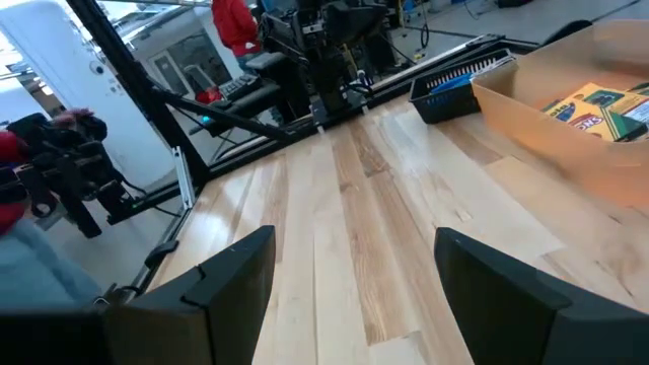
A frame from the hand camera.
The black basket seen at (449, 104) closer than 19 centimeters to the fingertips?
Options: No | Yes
No
